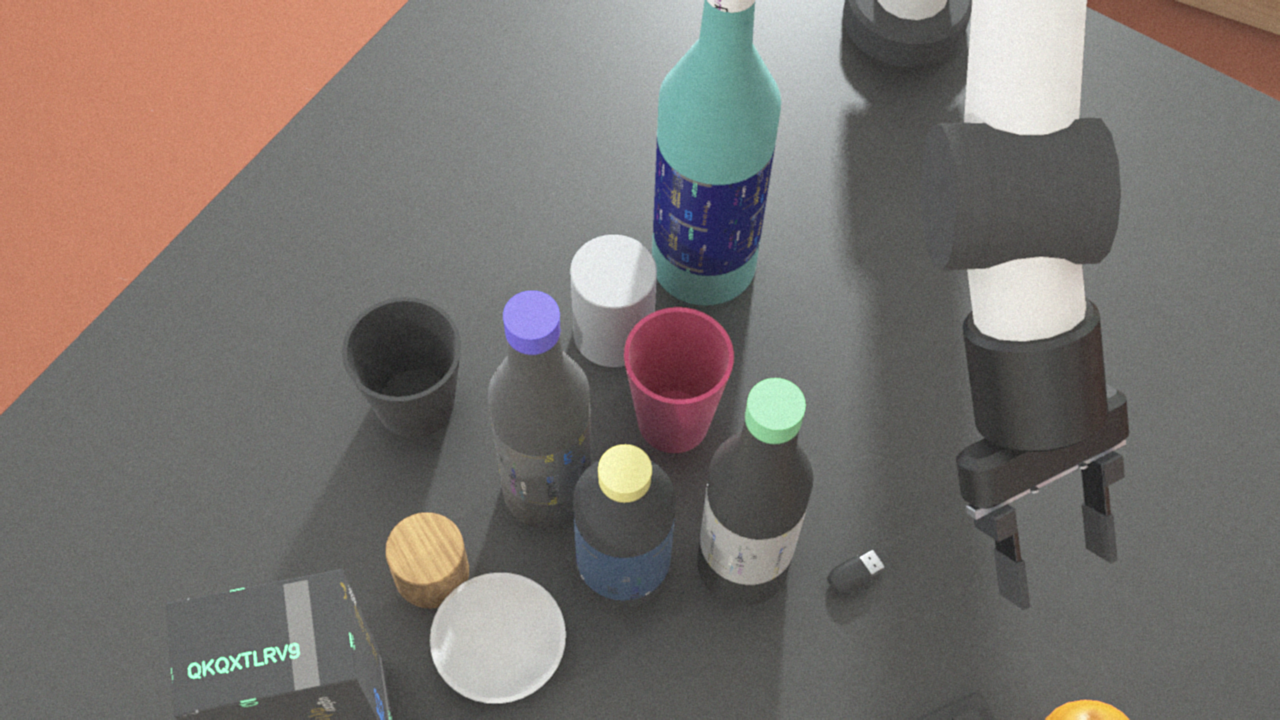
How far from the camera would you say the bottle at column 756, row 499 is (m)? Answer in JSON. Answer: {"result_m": 0.847}
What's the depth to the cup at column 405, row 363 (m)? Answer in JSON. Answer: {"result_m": 1.048}
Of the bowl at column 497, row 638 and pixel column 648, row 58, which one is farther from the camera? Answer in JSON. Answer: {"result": "pixel column 648, row 58"}
